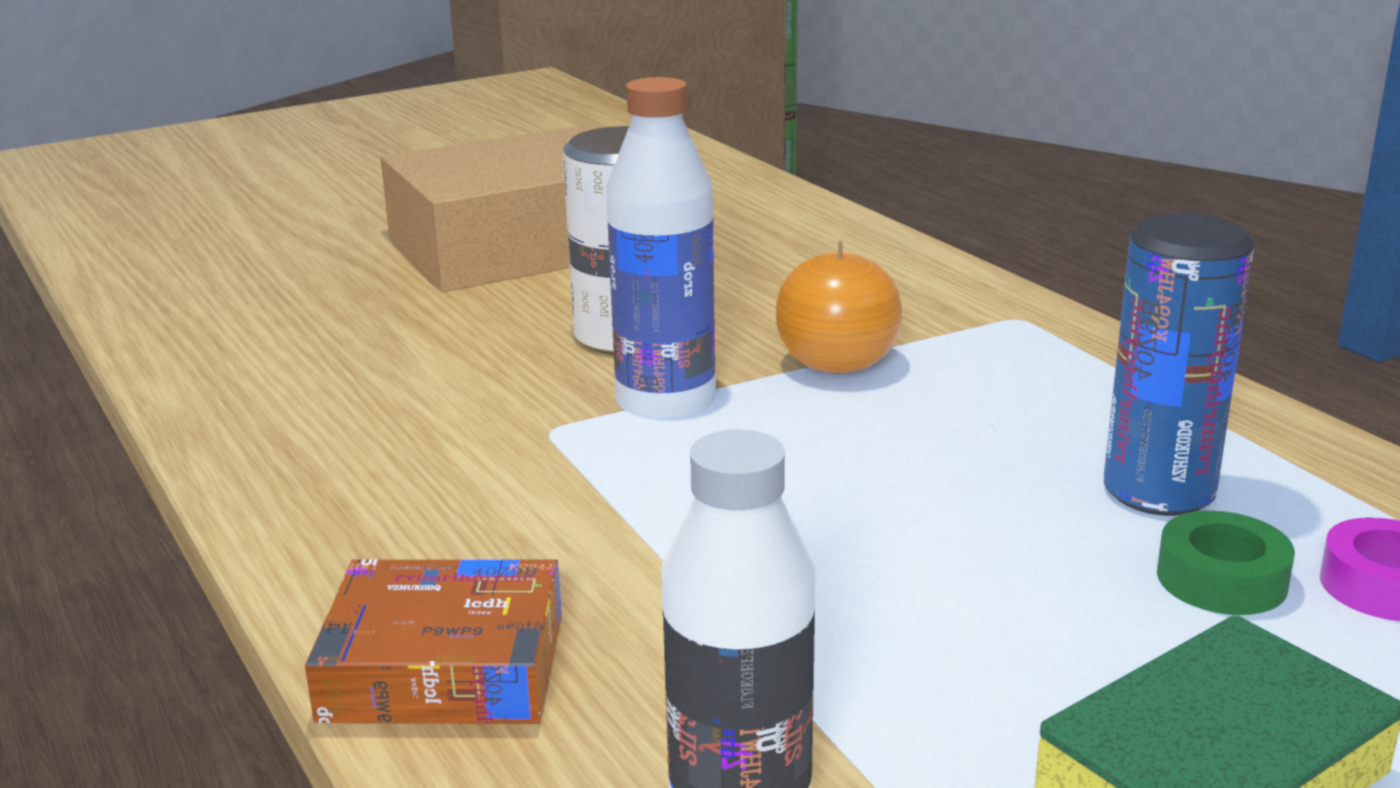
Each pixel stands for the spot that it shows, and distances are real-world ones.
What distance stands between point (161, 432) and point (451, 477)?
173 mm

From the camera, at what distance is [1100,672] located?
0.603 meters

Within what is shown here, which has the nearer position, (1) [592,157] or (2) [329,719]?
(2) [329,719]

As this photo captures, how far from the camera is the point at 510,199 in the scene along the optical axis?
3.225 feet

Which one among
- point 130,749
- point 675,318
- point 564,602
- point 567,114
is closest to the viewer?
point 564,602

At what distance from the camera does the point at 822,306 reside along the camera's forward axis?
824mm

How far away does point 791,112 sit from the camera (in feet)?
11.276

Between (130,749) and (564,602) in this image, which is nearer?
(564,602)

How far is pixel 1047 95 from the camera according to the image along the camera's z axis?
148.53 inches

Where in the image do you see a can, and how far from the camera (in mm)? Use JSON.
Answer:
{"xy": [1176, 361], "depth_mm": 675}

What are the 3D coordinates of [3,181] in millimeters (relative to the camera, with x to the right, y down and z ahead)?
(-562, -172, 1222)

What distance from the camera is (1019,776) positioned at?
1.798 ft

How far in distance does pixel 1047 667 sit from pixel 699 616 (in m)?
0.195

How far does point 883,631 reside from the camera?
0.632 metres

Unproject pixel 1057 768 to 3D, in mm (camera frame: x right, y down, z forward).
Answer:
(124, 130, 524)

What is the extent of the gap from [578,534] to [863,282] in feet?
0.746

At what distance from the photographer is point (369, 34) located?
14.982 feet

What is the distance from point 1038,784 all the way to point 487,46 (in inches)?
61.11
